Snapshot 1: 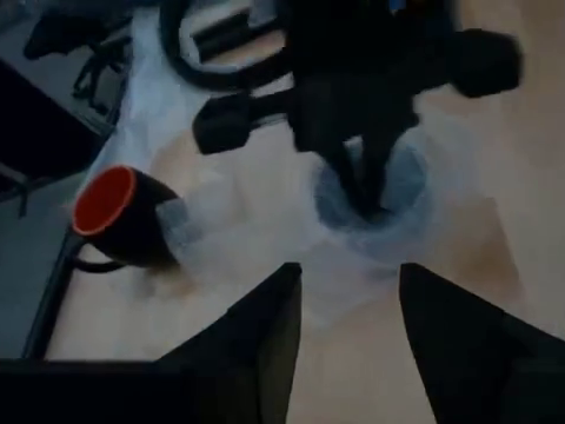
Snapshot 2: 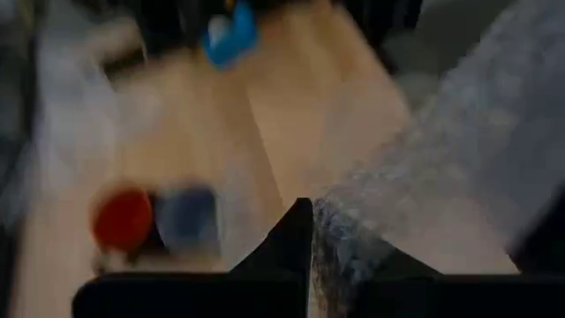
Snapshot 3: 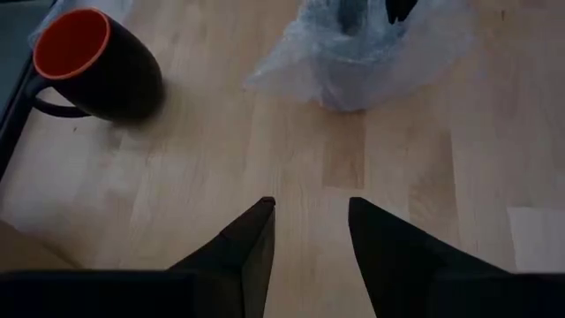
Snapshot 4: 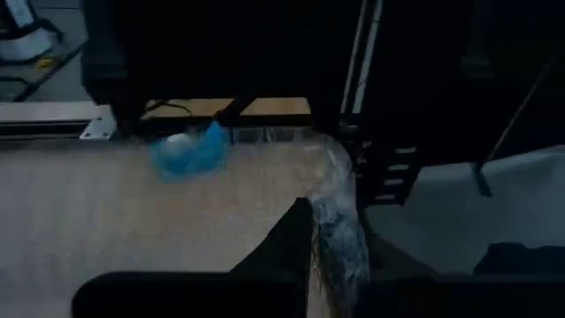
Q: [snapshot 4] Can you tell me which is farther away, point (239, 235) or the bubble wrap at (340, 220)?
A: point (239, 235)
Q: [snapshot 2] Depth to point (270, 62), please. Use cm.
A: 57.3 centimetres
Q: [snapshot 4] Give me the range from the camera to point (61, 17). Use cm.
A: 300.6 centimetres
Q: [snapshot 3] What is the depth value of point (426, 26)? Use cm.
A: 34.0 centimetres
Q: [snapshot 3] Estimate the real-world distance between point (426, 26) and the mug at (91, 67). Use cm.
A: 37.0 centimetres
